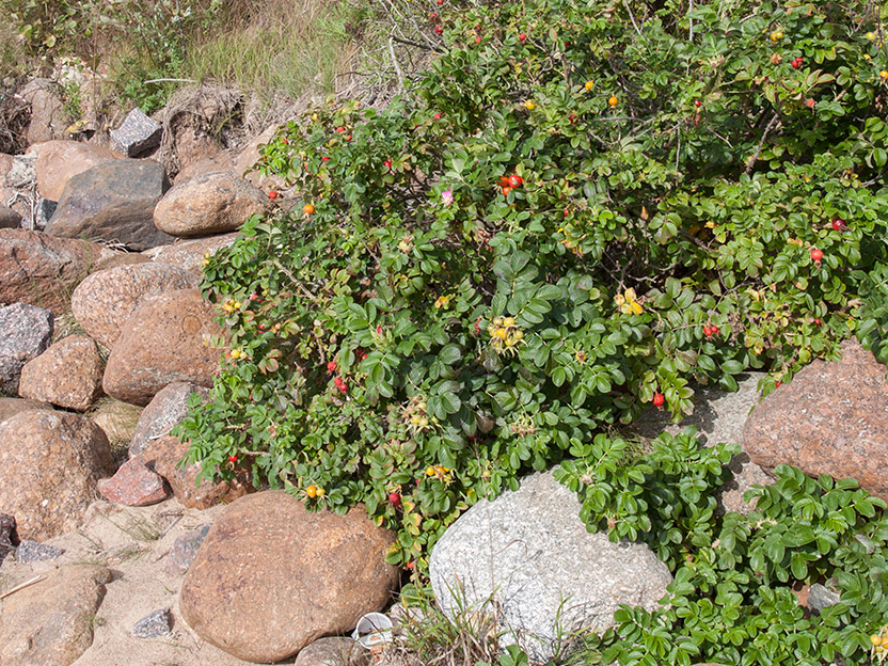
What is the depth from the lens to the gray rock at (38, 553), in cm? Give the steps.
Edges: (14, 550), (63, 553)
Physical size across the line of sight ≈ 18.2 cm
Apparent size = √((63 - 14)² + (553 - 550)²) = 49 px
Focal length ≈ 900 px
Depth = focal length · physical size / apparent size = 900 · 18.2 / 49 = 334.3 cm
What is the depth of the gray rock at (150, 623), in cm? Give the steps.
Edges: (132, 628), (173, 620)
Physical size across the line of sight ≈ 13.6 cm
Apparent size = √((173 - 132)² + (628 - 620)²) = 42 px
Depth = focal length · physical size / apparent size = 900 · 13.6 / 42 = 291.4 cm
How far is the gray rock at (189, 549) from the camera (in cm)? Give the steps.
Edges: (202, 525), (174, 574)
Physical size across the line of sight ≈ 20.5 cm
Apparent size = √((202 - 174)² + (574 - 525)²) = 56 px
Depth = focal length · physical size / apparent size = 900 · 20.5 / 56 = 329.5 cm
